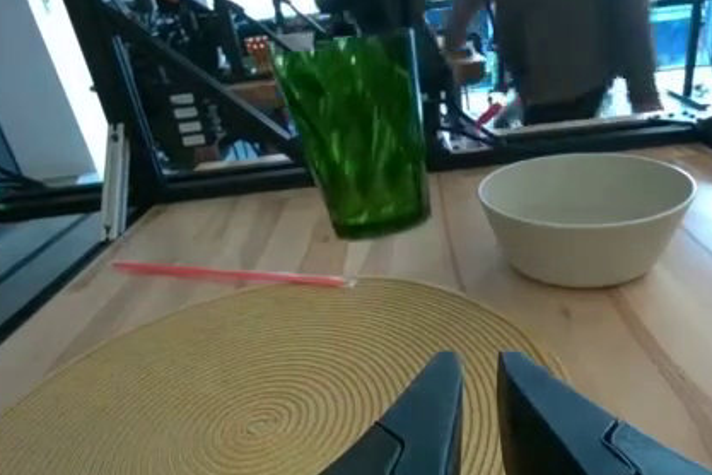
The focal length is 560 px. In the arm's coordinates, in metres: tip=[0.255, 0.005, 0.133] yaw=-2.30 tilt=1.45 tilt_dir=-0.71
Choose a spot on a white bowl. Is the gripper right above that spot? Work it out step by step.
White bowl: pixel (584, 211)
Spot straight below the gripper: below the image
Offset right in the image ≈ 0.108 m
Offset up in the image ≈ 0.400 m
Image right, in the arm's axes = (cos(yaw), sin(yaw)) = (cos(-2.30), sin(-2.30)) = (-0.666, -0.746)
Image up, in the arm's axes = (-sin(yaw), cos(yaw)) = (0.746, -0.666)
Move = offset right × image right + offset up × image up = 0.108 × (-0.666, -0.746) + 0.400 × (0.746, -0.666) = (0.226, -0.347) m
Goal = tip + move = (0.255, 0.005) + (0.226, -0.347) = (0.481, -0.342) m
Length of the move = √(0.226² + (-0.347)²) = 0.414 m
Lined up (within 0.02 m)? 0.414 ≥ 0.02, so no
